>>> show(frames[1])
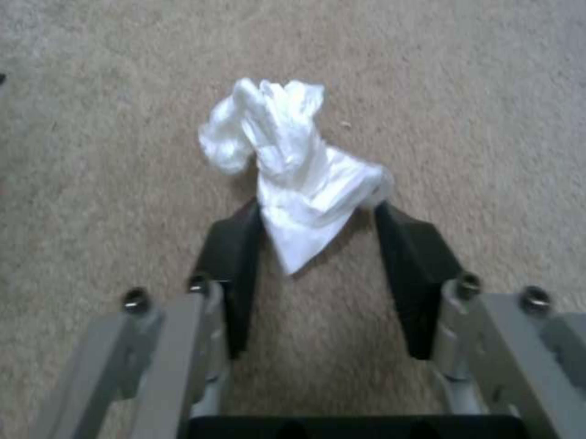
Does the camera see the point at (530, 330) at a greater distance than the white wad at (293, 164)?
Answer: Nope
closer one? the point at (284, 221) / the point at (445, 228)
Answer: The point at (284, 221)
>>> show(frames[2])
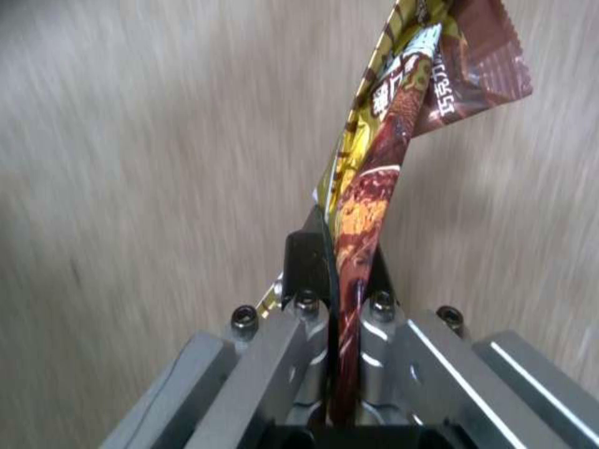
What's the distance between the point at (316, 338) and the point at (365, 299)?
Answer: 2.1 centimetres
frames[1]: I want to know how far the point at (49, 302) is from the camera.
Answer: 10.4 centimetres
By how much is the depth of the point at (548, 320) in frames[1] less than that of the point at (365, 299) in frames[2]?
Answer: 3.2 centimetres
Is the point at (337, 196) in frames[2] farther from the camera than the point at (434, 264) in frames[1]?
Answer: Yep
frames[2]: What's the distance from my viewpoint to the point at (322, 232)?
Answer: 12.5 centimetres
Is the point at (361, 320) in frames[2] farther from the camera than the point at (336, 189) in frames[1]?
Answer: Nope
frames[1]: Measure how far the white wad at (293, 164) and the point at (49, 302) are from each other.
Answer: 9.6 centimetres
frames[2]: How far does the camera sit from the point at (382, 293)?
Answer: 10.0 centimetres
